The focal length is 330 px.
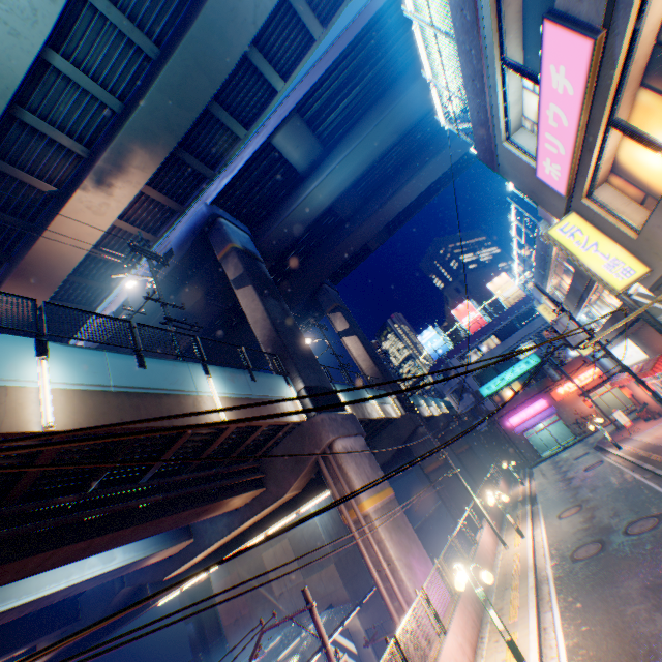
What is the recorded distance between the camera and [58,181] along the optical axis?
55.1 ft

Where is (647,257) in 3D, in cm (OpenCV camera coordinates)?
(775, -181, 812)

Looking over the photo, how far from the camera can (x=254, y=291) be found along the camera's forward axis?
19641mm

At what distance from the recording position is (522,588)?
1195 centimetres

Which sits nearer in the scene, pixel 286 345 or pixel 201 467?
pixel 201 467

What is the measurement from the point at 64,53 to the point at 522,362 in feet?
150

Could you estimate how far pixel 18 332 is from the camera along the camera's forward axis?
20.4m

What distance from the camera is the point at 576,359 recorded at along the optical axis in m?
37.5

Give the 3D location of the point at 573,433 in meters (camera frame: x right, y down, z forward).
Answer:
(26.77, 11.36, 36.53)

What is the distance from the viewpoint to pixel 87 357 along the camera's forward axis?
9.01 m

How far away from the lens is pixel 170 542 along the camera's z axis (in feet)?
53.3

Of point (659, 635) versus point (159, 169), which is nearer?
point (659, 635)

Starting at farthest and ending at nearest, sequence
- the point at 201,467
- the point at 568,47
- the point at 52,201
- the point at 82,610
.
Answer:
the point at 82,610, the point at 52,201, the point at 201,467, the point at 568,47

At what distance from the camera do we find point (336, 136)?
2341cm

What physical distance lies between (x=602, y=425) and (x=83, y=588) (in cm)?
4318

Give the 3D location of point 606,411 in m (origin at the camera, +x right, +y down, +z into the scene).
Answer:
(31.52, 9.17, 37.84)

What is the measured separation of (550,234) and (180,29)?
1688 cm

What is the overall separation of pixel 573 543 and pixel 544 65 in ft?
54.3

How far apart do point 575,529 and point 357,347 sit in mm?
19853

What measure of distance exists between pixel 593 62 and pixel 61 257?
22.9 meters

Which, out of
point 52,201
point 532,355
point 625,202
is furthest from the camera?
point 532,355

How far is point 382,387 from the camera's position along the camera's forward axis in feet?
95.6

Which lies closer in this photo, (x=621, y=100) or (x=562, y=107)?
(x=621, y=100)
